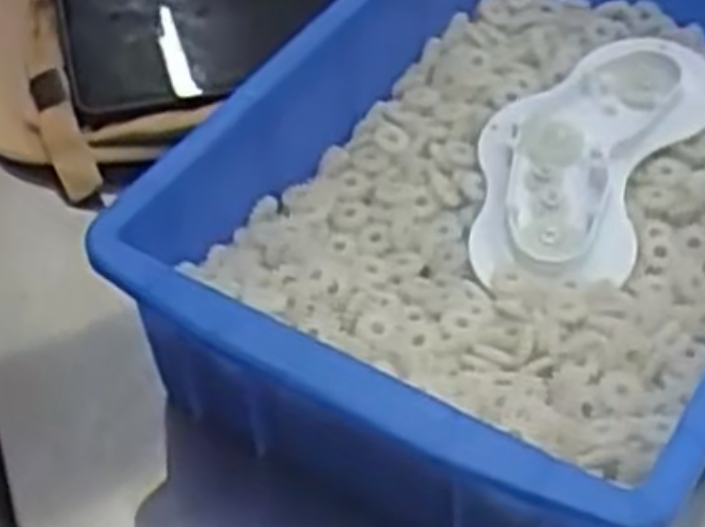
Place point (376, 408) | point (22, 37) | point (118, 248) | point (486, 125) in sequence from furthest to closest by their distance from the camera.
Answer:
point (22, 37) → point (486, 125) → point (118, 248) → point (376, 408)

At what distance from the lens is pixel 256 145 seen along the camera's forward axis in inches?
18.25

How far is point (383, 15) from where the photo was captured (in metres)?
0.508

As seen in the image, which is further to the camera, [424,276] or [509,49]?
[509,49]

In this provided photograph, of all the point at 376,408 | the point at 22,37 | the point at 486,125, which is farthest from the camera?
the point at 22,37

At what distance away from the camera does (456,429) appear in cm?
34.7

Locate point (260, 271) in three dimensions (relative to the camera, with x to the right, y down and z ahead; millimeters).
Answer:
(-34, 3, 450)

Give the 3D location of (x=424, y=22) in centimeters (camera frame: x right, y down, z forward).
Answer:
(3.2, -10.7, 54.0)

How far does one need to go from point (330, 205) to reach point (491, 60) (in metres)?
0.109

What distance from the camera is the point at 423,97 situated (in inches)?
20.84

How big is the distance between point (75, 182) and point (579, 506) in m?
0.306

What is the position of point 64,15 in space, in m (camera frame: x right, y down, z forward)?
(-0.136, -0.117, 0.577)

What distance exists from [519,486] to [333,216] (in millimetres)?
185

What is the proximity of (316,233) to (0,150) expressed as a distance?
18.0 centimetres

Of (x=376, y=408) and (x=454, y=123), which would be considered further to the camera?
(x=454, y=123)

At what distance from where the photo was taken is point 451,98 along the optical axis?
1.734 feet

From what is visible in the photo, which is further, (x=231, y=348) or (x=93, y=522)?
(x=93, y=522)

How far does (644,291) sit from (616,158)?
2.69 inches

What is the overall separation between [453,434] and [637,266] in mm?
152

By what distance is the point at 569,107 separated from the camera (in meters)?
0.519

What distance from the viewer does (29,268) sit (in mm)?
982

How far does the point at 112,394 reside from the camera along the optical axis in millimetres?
1221

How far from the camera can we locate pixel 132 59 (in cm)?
58.9
